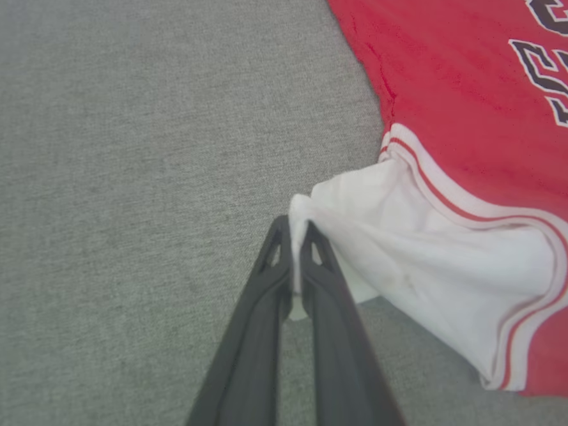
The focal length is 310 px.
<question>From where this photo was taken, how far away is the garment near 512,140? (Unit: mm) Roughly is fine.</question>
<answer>approximately 152 millimeters</answer>
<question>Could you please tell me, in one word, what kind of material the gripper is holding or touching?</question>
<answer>Fabric</answer>
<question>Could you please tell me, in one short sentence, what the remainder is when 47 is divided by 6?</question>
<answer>The remainder is 5.</answer>
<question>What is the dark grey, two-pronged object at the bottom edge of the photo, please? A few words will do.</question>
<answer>The gripper's fingers</answer>
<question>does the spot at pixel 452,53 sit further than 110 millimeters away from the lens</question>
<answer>yes</answer>
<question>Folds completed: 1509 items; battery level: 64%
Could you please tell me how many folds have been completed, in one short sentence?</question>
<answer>1509 folds have been completed.</answer>
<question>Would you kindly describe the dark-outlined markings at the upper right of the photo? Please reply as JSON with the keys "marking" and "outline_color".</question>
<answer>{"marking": "lettering", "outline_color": "black"}</answer>
